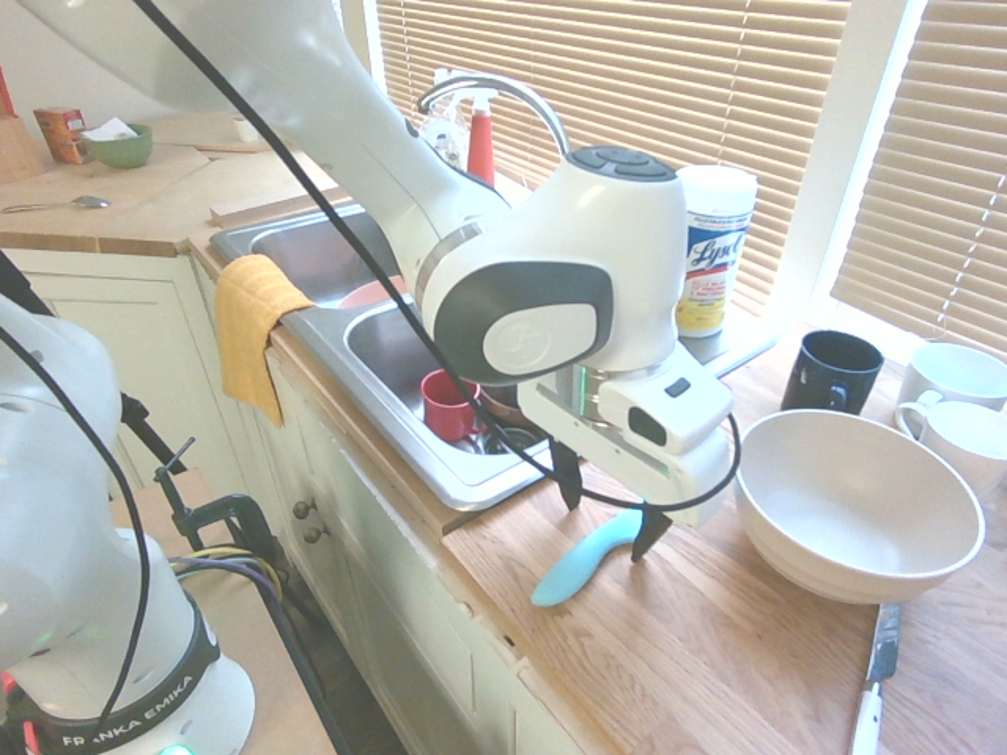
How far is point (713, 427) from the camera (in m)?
0.414
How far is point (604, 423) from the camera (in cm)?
46.1
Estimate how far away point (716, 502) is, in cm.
44.5
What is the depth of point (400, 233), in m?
0.427
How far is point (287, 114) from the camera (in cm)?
33.7
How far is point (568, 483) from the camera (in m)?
0.578
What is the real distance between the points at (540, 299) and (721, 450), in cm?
18.3
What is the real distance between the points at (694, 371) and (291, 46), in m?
0.314
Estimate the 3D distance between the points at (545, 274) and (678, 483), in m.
0.187
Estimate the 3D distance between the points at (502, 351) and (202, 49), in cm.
19.9
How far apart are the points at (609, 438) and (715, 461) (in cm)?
8.4
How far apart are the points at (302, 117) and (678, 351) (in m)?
0.288
